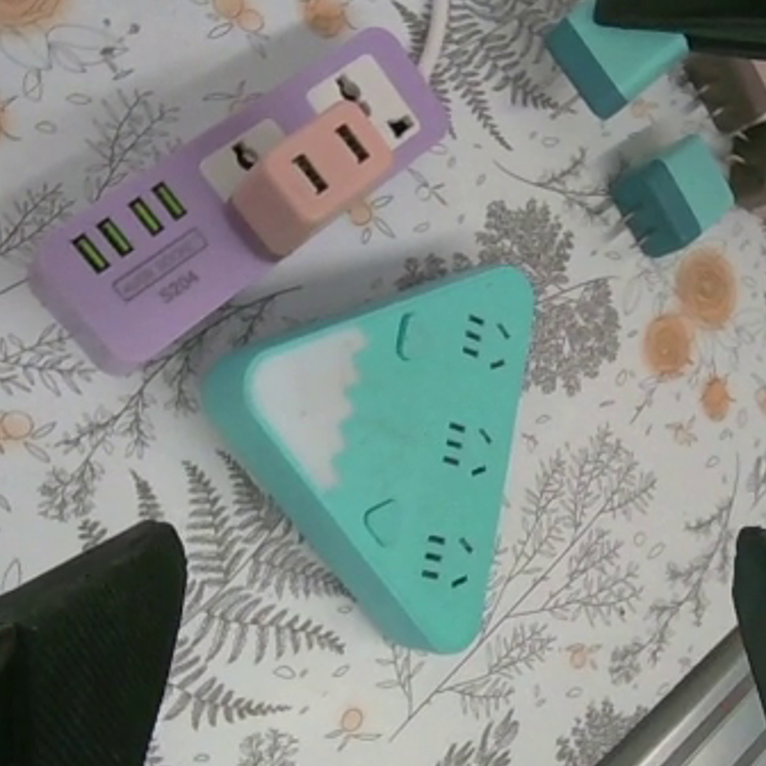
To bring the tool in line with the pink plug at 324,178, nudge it left.
